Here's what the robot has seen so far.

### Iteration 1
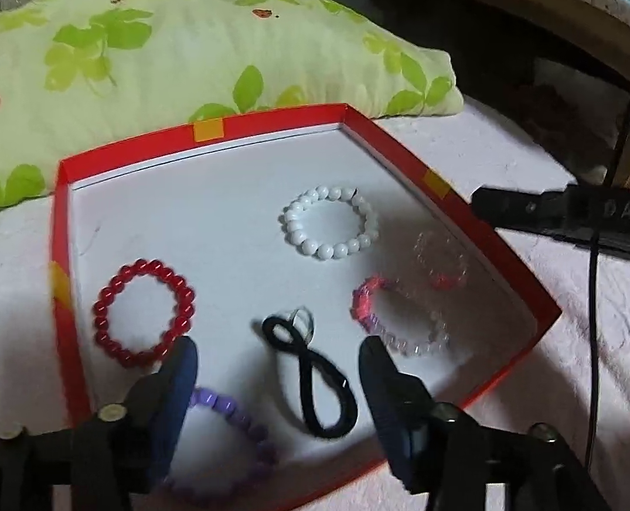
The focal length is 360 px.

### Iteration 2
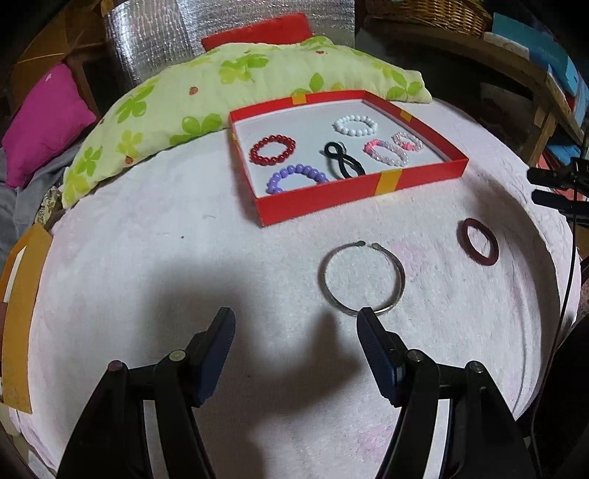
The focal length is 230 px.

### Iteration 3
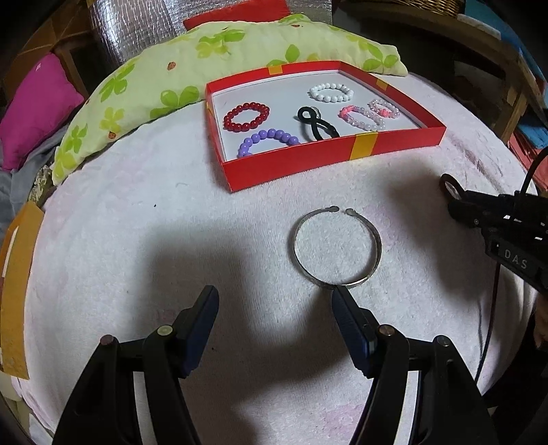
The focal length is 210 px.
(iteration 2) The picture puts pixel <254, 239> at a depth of 0.20 metres.
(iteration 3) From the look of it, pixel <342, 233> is 0.15 metres from the camera.
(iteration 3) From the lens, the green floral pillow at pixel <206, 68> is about 0.27 metres away.
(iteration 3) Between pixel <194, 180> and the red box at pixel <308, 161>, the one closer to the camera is the red box at pixel <308, 161>.
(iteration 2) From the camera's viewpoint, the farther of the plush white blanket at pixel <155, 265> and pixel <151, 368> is the plush white blanket at pixel <155, 265>.
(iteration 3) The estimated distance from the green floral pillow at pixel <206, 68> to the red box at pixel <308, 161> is 0.29 metres.
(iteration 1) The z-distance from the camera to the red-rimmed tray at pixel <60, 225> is 0.19 metres.
